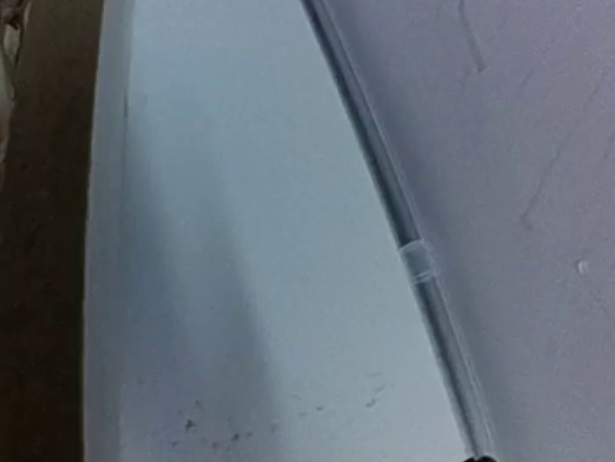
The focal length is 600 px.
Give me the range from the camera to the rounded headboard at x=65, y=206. Depth: 0.061 meters.
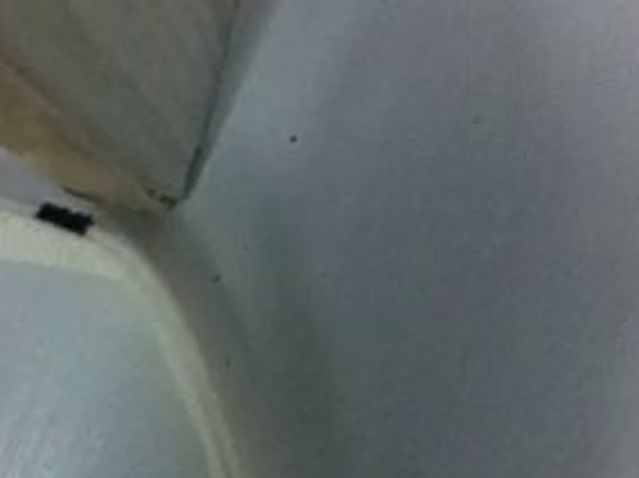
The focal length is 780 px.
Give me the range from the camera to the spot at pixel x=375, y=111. Depth: 0.100 meters.
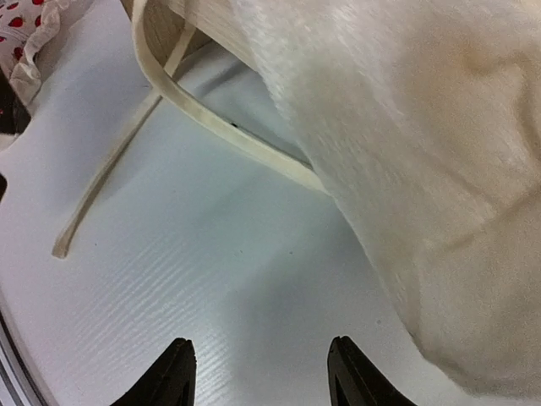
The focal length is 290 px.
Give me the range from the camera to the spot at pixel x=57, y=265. Depth: 0.167 meters.
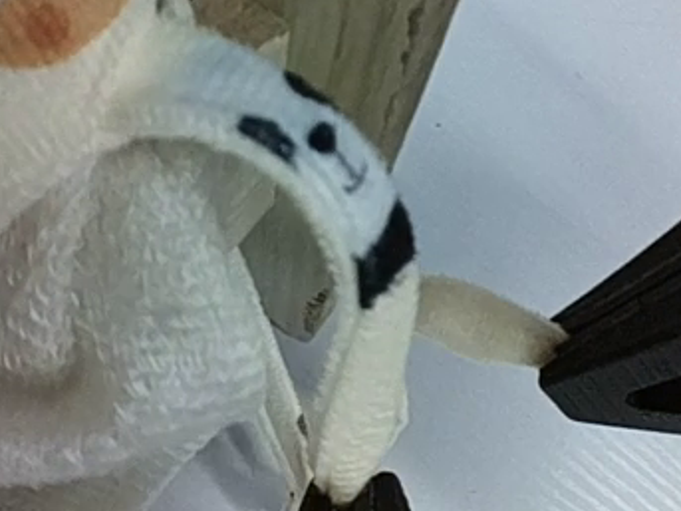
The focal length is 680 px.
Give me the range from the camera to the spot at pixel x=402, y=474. Depth: 0.182 meters.
